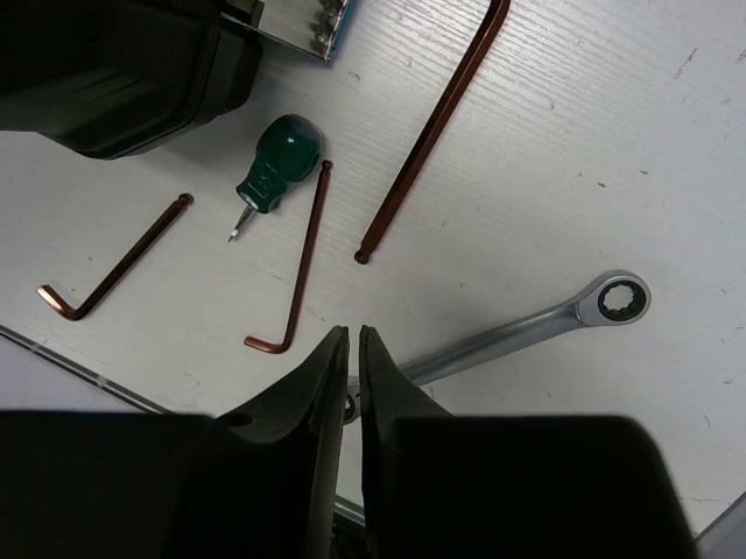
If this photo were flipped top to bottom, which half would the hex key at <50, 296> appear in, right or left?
left
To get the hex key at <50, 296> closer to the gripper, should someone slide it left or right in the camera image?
right
